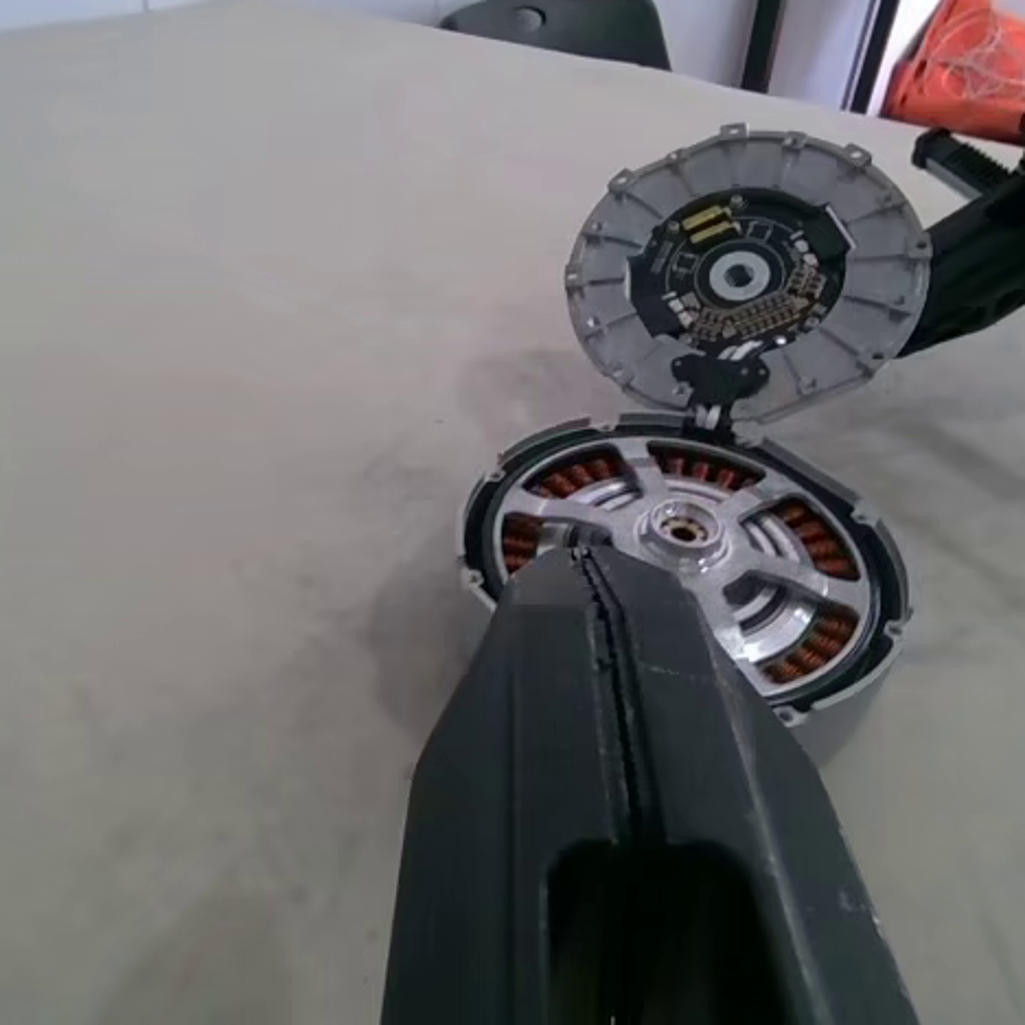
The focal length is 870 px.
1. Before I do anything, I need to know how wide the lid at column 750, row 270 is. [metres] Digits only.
0.088
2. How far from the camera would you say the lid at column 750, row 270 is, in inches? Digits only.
8.8
